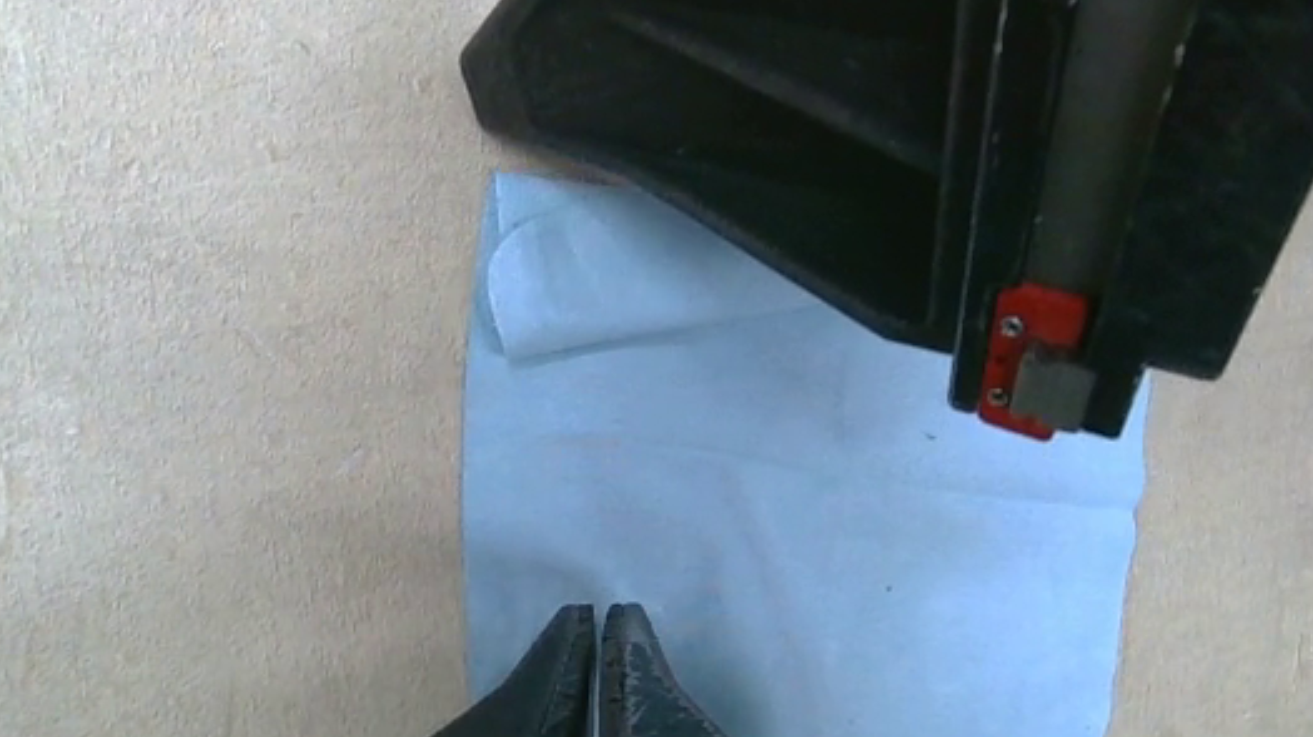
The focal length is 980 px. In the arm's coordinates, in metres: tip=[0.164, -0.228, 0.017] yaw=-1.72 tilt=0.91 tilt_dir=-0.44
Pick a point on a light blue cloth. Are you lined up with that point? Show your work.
Light blue cloth: pixel (878, 577)
Where the gripper would land, going straight down: (587, 621)
Offset right in the picture ≈ 0.053 m
Offset up in the picture ≈ 0.005 m
Picture right, in the arm's axes = (cos(yaw), sin(yaw)) = (cos(-1.72), sin(-1.72)) = (-0.149, -0.989)
Picture up, in the arm's axes = (-sin(yaw), cos(yaw)) = (0.989, -0.149)
Move = offset right × picture right + offset up × picture up = 0.053 × (-0.149, -0.989) + 0.005 × (0.989, -0.149) = (-0.003, -0.053) m
Target = tip + move = (0.164, -0.228) + (-0.003, -0.053) = (0.161, -0.281) m
Distance to move = √((-0.003)² + (-0.053)²) = 0.053 m
Lined up (within 0.02 m)? 0.053 ≥ 0.02, so no
